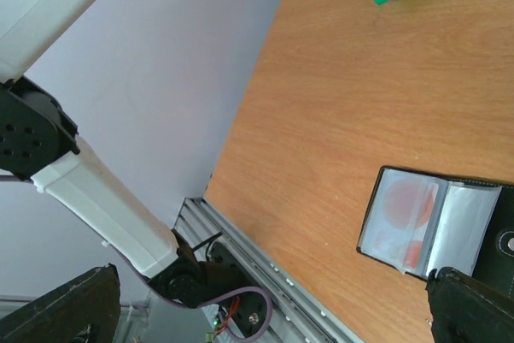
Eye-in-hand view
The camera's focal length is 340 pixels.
To pan the camera from the red blotch near [401, 206] toward the aluminium rail near [282, 270], which way should it not turn, left or right?
right
If a card slides sideways across the lens and the red blotch near [401, 206] is still visible after the aluminium rail near [282, 270] is hidden, which side did the card come from, right or left?
left
Suppose you stand behind the camera facing the same way. Which shoulder, right or left, is the holder near [444, 229] farther from?
left
